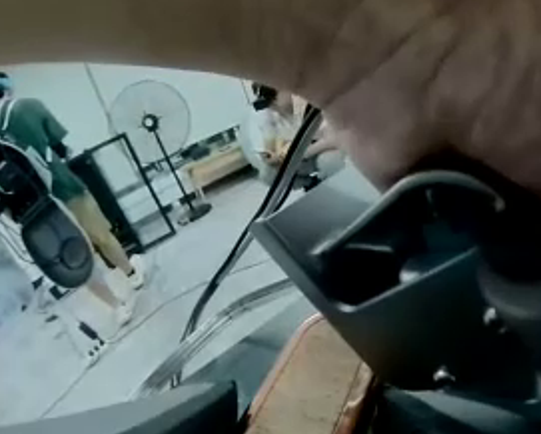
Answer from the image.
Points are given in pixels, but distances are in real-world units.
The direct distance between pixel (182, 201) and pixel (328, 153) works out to 190.6 cm.
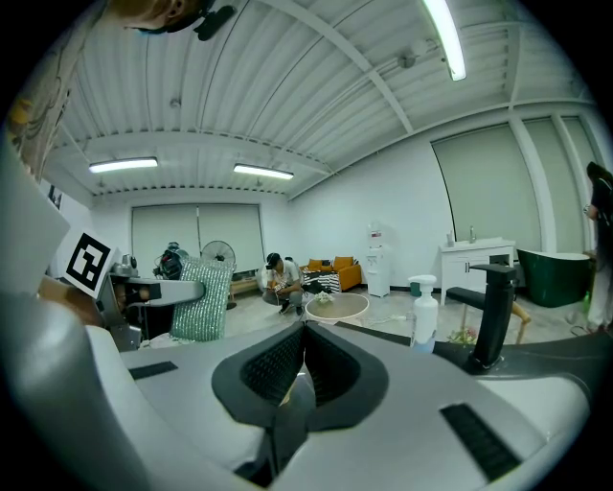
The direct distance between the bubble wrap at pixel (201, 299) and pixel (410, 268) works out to 282.7 cm.
